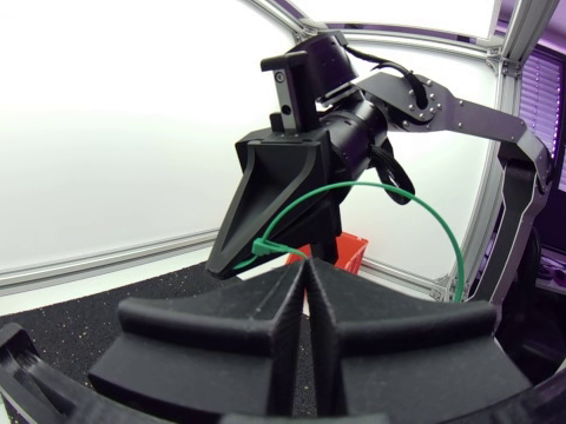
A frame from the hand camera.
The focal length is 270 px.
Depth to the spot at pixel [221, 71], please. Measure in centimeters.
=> 66.0 centimeters.
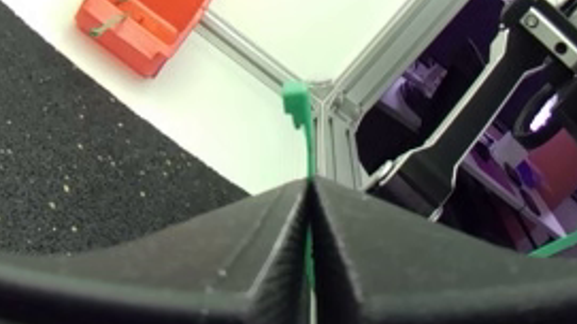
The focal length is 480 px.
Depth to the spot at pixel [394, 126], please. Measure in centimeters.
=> 144.6 centimeters.
